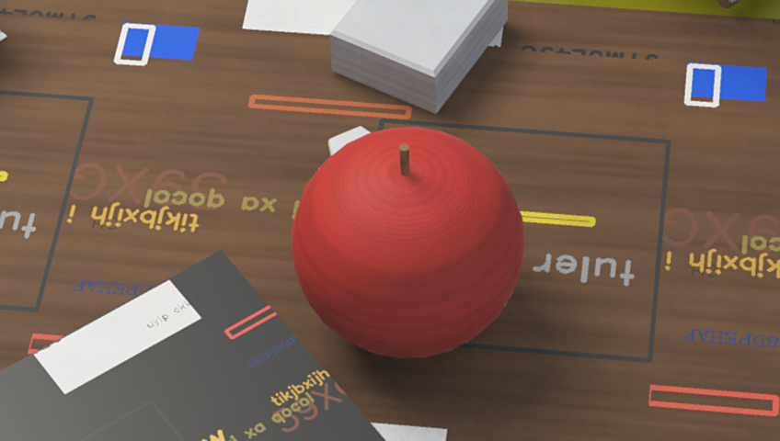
Input: Estimate how far from the lens the surface at column 418, row 15 is. Use m. A rough figure will do. Return JSON.
Output: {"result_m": 0.83}
Input: Which is further off, the surface at column 51, row 59 or the surface at column 355, row 244? Return JSON.
Output: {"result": "surface at column 51, row 59"}
Input: Looking at this photo, what's the depth of the surface at column 148, row 89 (m)? A rough figure will do. Return JSON.
Output: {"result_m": 0.84}
Input: Tell me the distance between the camera and the surface at column 196, row 107. Use m. A rough figure will do. Return JSON.
Output: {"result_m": 0.83}
Input: Range to the surface at column 241, row 428 (m)? A rough figure will do. Return JSON.
Output: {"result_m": 0.72}
